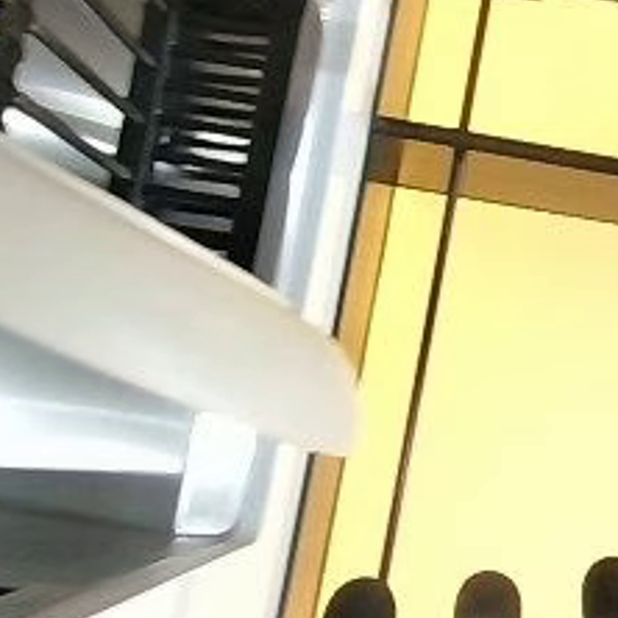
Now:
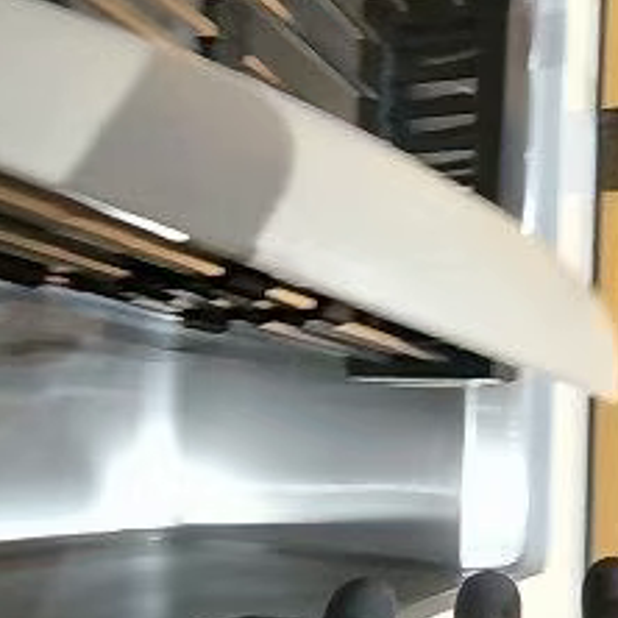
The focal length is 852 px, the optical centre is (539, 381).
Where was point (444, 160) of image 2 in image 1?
[217, 141]
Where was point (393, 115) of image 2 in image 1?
[170, 85]
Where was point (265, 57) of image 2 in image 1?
[45, 19]
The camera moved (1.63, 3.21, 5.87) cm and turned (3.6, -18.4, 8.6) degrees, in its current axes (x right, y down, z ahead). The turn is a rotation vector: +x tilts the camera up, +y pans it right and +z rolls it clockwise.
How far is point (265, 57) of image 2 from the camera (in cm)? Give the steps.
Same point in image 1: (45, 19)
Lens distortion: small
Without the rotation = (45, 19) rotated by (-3.6, 18.4, -8.6) degrees = (332, 168)
Disparity in y = 168 − 57 = 111 px
Pixels from centre = 168 − 381 = -213 px
Depth = (focal length × move down − pixels from centre × move ahead) / disparity = (852 × 3.21 − (-213) × 5.87) / 111 = (2734.92 − (-1250.31)) / 111 = 3985.23 / 111 = 35.9 cm
